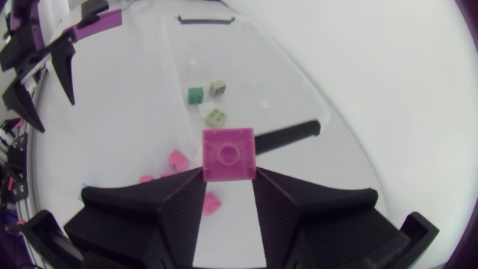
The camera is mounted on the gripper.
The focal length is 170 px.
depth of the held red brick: 4in
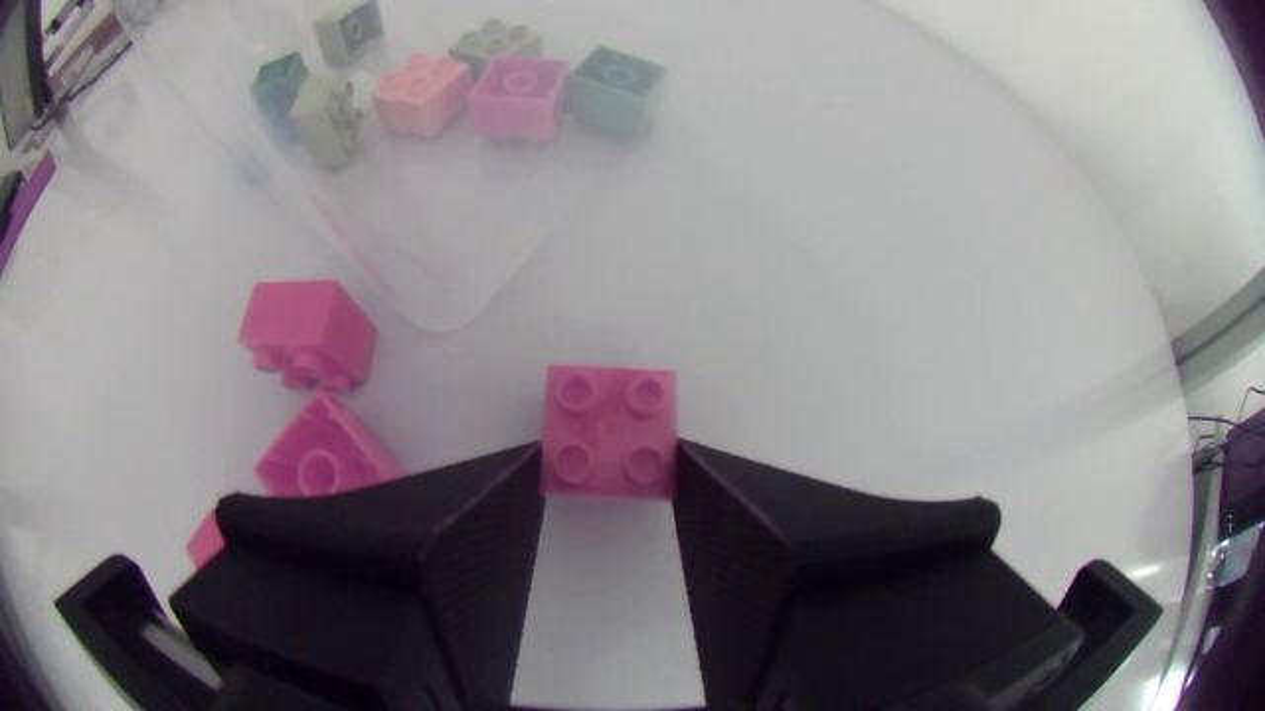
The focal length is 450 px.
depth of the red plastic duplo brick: 4in
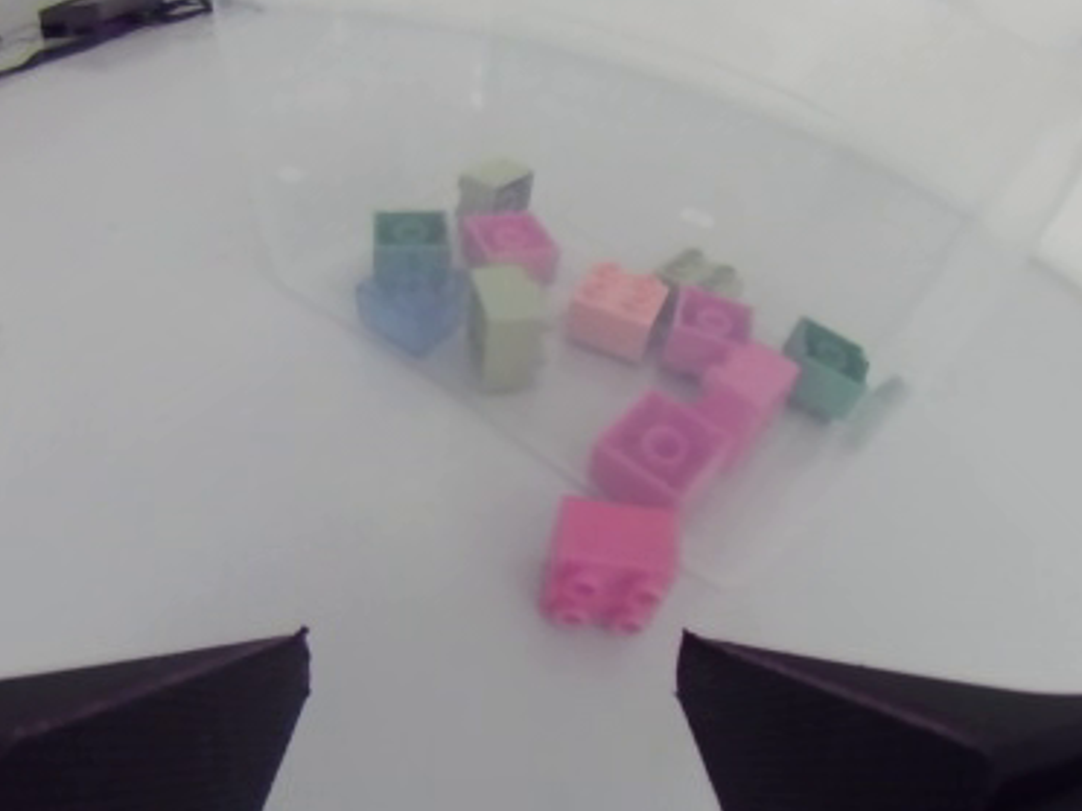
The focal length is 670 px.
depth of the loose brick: 6in
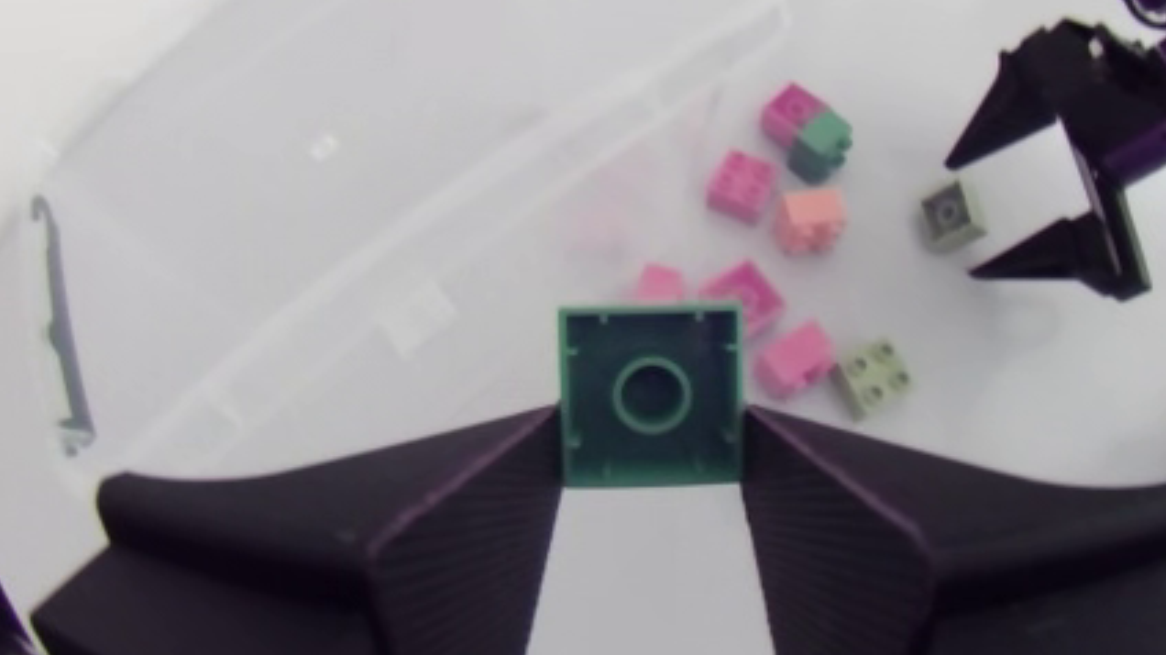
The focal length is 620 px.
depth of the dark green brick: 4in
